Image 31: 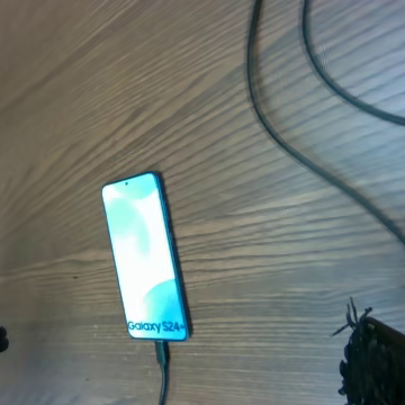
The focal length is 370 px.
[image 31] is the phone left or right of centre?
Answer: left
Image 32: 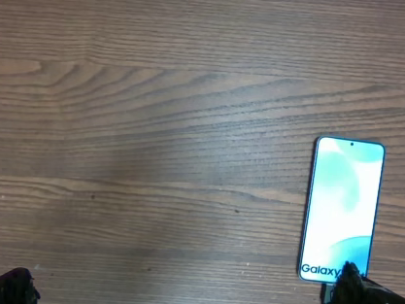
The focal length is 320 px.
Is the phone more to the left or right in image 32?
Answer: right
